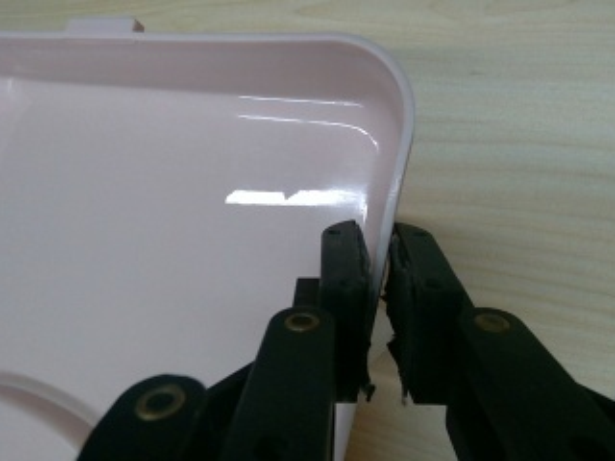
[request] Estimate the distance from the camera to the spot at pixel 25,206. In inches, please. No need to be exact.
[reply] 8 in
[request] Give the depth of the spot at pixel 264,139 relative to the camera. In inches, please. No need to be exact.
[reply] 7 in
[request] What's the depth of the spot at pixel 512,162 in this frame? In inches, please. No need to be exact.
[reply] 7 in
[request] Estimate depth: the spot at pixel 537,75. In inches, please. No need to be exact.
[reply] 7 in
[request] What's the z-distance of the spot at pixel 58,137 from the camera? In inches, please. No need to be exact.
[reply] 8 in
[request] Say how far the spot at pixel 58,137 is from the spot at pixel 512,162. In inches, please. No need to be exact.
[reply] 8 in
